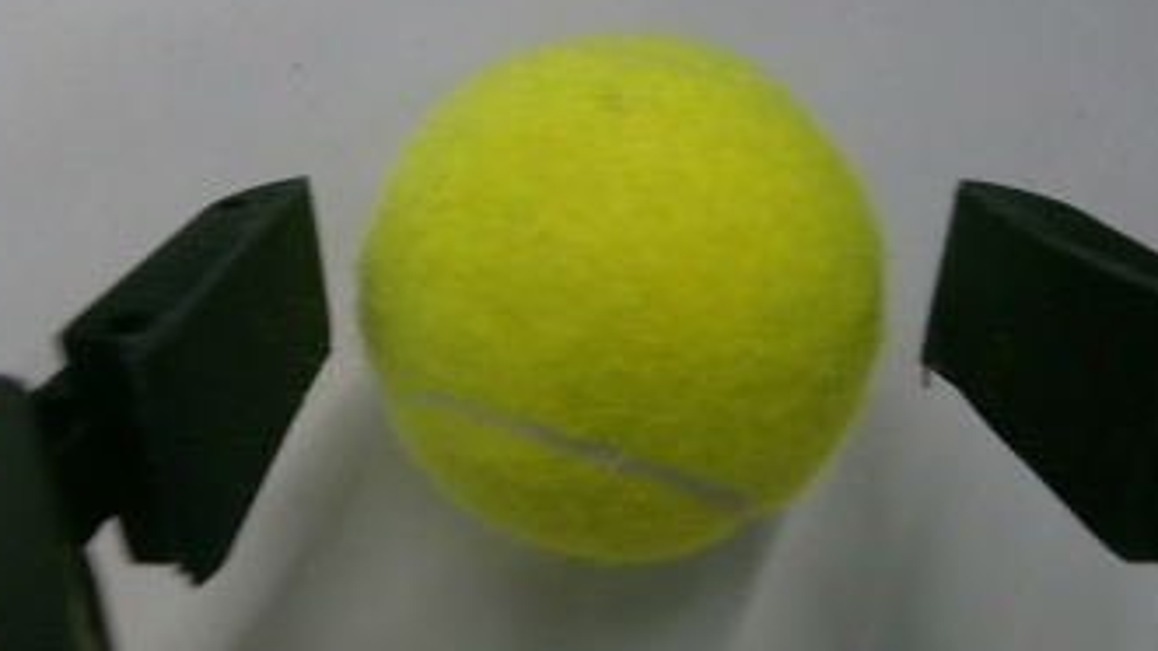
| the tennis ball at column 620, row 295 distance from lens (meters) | 0.07 |
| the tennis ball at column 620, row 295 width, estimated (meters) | 0.06 |
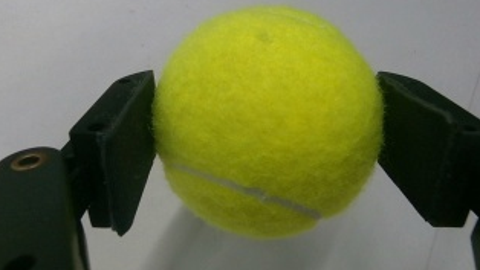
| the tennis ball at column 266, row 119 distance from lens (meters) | 0.08 |
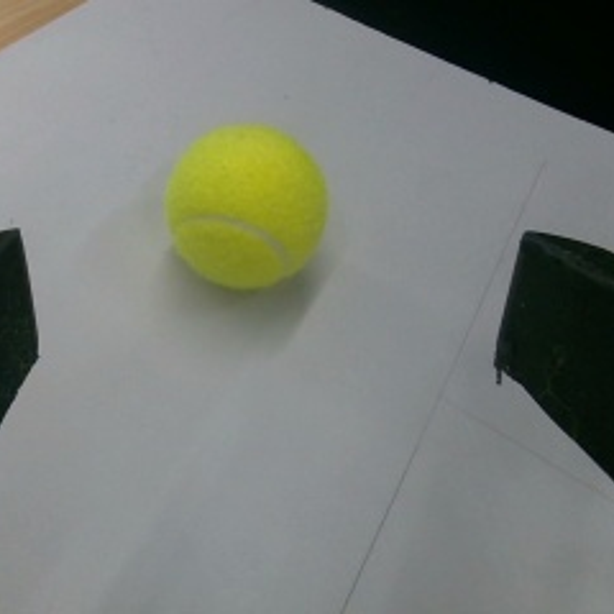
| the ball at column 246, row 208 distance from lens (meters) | 0.20 |
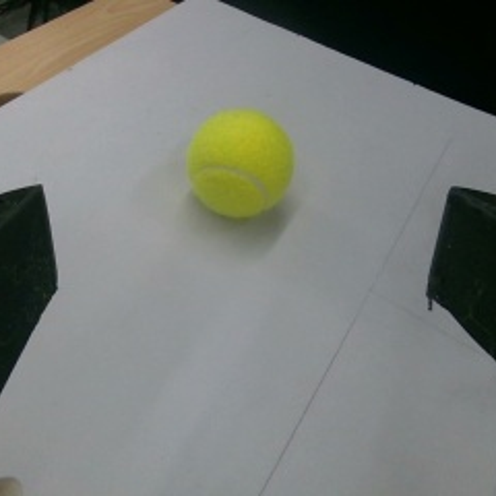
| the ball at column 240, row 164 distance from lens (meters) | 0.25 |
